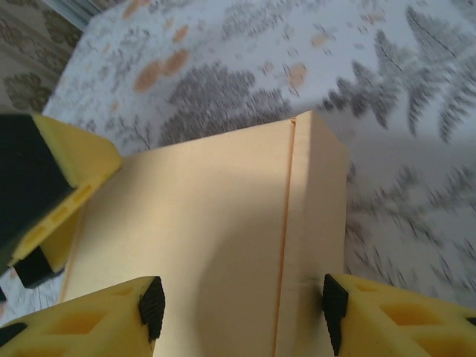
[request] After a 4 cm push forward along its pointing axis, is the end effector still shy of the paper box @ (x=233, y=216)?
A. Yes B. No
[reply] B. No
